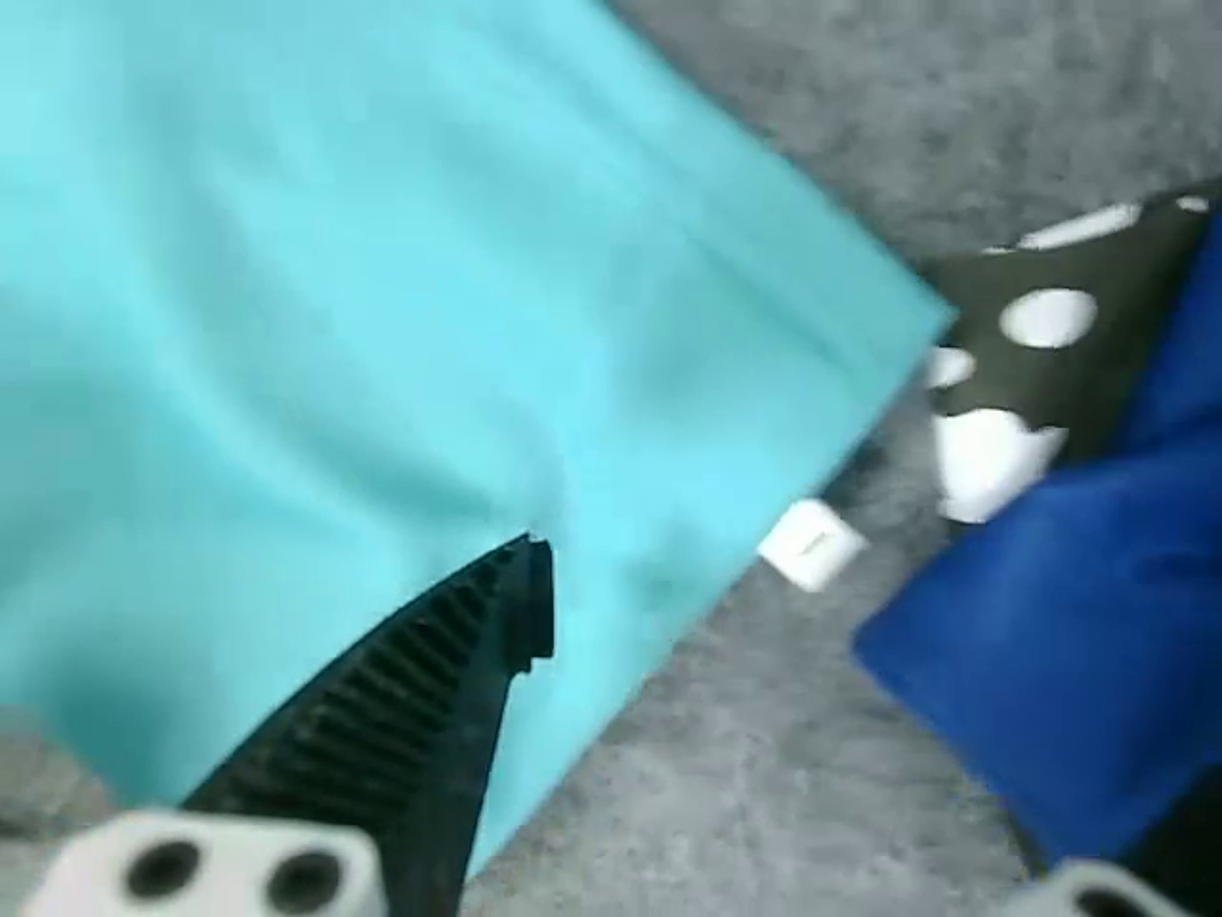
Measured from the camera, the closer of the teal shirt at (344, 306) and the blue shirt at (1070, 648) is the blue shirt.
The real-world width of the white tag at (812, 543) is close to 16 mm.
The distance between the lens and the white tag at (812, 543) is 170 mm.
